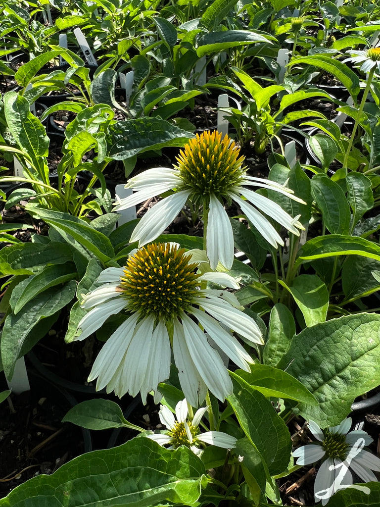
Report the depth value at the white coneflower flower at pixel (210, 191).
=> 0.323 m
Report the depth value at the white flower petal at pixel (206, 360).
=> 0.285 m
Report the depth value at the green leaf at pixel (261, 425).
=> 0.308 m
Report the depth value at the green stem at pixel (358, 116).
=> 0.531 m
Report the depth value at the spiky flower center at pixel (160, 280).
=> 0.311 m
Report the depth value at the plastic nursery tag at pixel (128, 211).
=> 0.508 m
